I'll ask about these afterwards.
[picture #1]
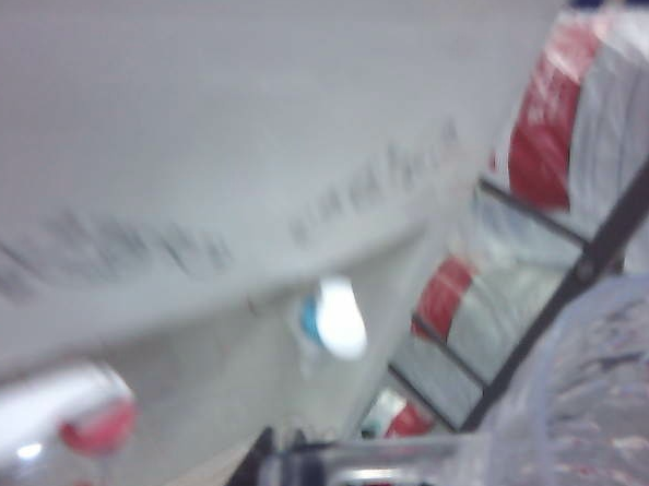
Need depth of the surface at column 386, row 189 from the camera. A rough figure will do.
~8 inches
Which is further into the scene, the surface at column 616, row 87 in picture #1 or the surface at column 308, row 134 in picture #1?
the surface at column 616, row 87 in picture #1
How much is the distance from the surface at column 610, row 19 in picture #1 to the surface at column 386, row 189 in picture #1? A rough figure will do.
~14 inches
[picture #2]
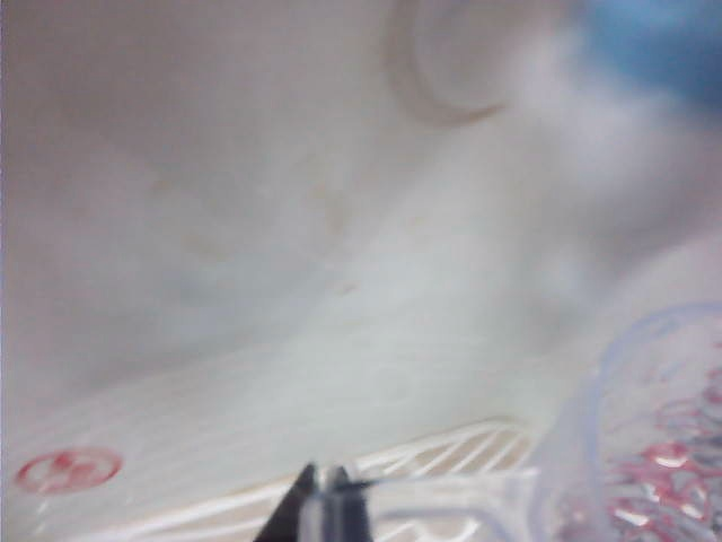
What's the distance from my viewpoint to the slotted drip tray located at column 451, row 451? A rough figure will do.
~8 inches
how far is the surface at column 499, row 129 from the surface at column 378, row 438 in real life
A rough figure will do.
~5 inches
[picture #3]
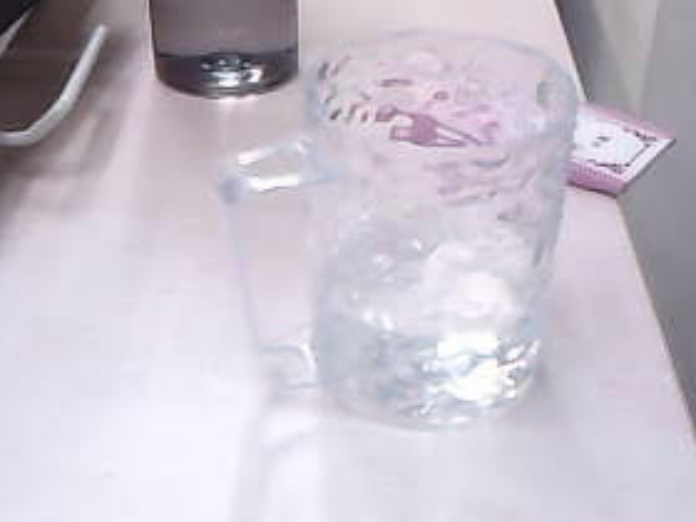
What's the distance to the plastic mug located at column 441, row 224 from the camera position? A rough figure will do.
~12 inches
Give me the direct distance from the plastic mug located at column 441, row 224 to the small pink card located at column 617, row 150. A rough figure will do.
~8 inches
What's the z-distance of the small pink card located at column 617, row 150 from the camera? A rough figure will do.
~19 inches
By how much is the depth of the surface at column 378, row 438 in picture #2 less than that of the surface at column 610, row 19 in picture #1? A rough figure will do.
9 inches
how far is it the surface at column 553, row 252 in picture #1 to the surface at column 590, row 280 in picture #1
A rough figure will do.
~3 inches
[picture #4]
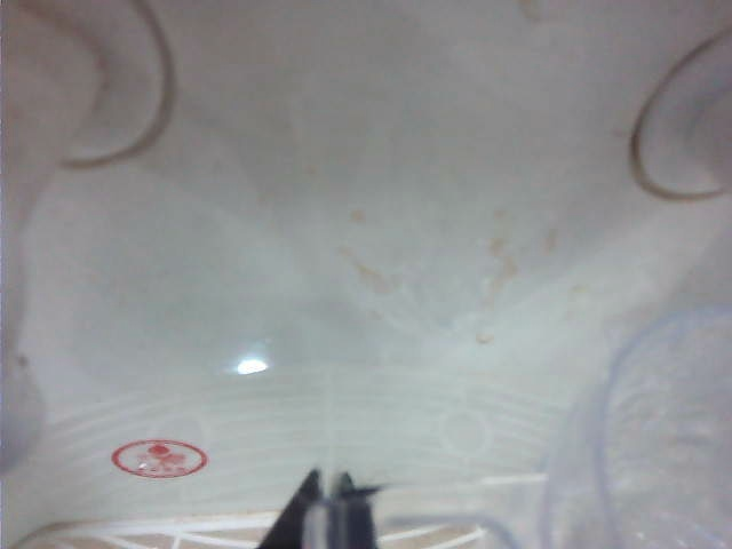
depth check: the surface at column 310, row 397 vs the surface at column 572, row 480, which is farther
the surface at column 572, row 480
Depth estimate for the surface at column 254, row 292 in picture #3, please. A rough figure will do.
~16 inches
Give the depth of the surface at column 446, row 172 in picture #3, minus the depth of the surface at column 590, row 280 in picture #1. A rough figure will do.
-4 inches
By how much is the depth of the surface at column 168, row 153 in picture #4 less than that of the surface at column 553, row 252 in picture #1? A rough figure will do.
15 inches
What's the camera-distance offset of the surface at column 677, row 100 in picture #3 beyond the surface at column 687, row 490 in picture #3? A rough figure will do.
~9 inches
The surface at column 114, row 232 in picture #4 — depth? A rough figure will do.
~4 inches
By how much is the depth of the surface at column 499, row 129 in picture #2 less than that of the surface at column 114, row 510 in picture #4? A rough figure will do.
3 inches
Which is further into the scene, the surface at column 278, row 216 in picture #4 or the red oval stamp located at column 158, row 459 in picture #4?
the red oval stamp located at column 158, row 459 in picture #4
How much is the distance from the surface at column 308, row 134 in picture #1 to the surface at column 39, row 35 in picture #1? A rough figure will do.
~3 inches
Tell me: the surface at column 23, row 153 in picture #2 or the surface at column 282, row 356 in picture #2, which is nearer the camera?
the surface at column 23, row 153 in picture #2
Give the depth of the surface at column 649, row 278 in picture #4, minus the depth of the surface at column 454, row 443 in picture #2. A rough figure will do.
-4 inches
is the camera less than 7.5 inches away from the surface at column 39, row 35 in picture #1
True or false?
true
